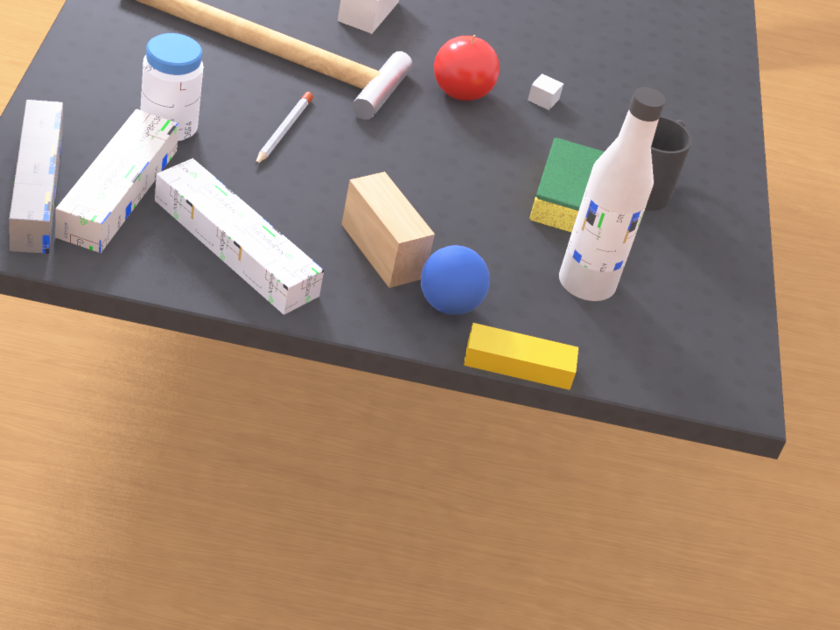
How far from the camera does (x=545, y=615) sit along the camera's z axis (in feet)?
6.643

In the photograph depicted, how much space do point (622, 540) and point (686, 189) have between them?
0.632 metres

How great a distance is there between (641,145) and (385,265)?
274 millimetres

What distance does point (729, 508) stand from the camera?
2.219 metres

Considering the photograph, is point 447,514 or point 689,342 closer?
point 689,342

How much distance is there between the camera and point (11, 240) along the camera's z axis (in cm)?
143.6

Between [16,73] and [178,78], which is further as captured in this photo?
[16,73]

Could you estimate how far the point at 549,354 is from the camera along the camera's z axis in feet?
4.718

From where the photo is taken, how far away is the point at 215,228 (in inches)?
57.97

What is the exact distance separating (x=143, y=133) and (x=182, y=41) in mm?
104

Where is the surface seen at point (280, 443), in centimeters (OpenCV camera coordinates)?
(-19.7, 18.1, 216.1)

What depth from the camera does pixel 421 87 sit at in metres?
1.757

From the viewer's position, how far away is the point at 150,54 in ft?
5.052

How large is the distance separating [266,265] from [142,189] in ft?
0.574

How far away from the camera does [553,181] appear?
161.0 cm

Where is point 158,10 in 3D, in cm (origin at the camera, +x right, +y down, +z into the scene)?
(-30.3, -35.4, 177.7)

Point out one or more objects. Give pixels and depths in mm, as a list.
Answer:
- sponge (563, 184): 1610 mm
- ball (455, 280): 1442 mm

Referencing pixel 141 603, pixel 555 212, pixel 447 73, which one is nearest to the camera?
pixel 555 212
